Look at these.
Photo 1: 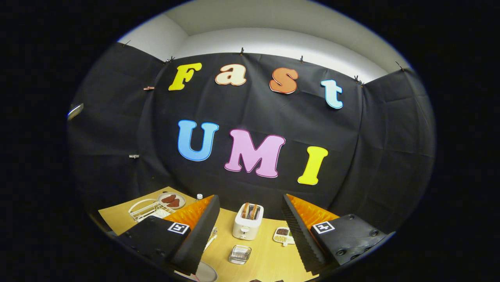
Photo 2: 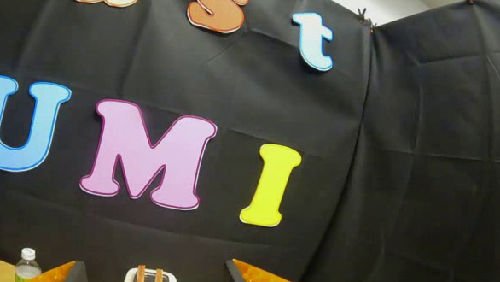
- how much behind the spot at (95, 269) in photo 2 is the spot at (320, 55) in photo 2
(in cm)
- 35.6 centimetres
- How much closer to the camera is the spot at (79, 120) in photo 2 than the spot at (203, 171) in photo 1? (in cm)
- 17.3 centimetres
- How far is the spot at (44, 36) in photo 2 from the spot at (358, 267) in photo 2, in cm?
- 136.6 centimetres
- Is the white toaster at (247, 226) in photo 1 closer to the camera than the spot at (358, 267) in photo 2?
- Yep
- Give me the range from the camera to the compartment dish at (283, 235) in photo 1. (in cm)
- 52.4 centimetres
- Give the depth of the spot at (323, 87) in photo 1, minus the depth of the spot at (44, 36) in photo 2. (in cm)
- 14.2 centimetres
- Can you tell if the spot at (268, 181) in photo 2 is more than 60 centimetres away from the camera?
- Yep
